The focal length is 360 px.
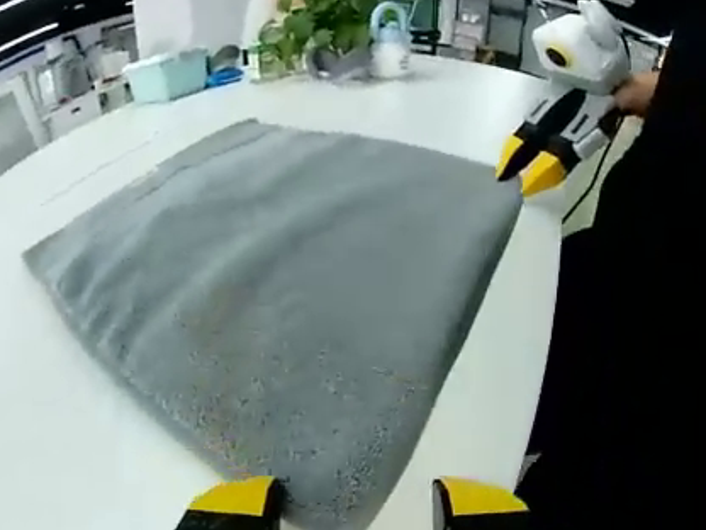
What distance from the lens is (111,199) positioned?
0.317m

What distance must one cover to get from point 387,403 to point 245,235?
0.153 m

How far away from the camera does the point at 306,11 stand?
2.379 ft

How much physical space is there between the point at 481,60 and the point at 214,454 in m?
7.004

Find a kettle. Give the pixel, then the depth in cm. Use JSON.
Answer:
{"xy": [391, 41], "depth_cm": 76.2}

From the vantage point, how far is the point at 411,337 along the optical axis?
0.571ft

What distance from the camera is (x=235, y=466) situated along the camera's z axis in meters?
0.121

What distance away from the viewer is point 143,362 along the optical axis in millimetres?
156

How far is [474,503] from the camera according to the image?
0.082 metres

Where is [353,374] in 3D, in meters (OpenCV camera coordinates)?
(0.000, 0.049, 0.157)

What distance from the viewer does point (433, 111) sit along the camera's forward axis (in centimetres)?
54.2

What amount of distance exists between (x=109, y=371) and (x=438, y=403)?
16.7 centimetres

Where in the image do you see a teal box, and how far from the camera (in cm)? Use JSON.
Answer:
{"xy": [167, 75], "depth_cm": 73.9}

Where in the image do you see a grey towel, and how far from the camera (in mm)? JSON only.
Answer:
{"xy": [277, 270], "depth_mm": 211}

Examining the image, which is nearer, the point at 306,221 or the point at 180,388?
the point at 180,388

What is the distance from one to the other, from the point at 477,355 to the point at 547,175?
0.205 meters

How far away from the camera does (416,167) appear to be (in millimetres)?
338

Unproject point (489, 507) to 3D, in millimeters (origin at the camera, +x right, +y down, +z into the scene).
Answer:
(39, 67, 79)

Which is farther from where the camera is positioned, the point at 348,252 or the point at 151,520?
the point at 348,252

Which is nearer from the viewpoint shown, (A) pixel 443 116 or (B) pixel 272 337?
(B) pixel 272 337
